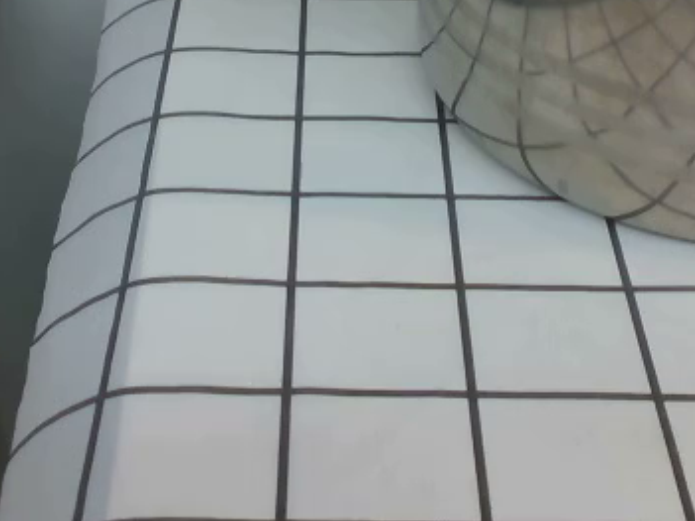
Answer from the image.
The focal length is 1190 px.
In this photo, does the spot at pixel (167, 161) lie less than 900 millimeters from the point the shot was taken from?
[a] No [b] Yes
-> b
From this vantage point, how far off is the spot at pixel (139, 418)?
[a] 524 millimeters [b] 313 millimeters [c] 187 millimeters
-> b
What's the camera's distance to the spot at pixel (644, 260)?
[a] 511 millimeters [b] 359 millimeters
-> b
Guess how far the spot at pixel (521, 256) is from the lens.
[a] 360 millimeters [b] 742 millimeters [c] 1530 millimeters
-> a
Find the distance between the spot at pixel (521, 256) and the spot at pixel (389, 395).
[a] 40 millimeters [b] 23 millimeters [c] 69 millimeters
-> c
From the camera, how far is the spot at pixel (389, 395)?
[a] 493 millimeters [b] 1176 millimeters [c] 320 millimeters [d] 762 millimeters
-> c
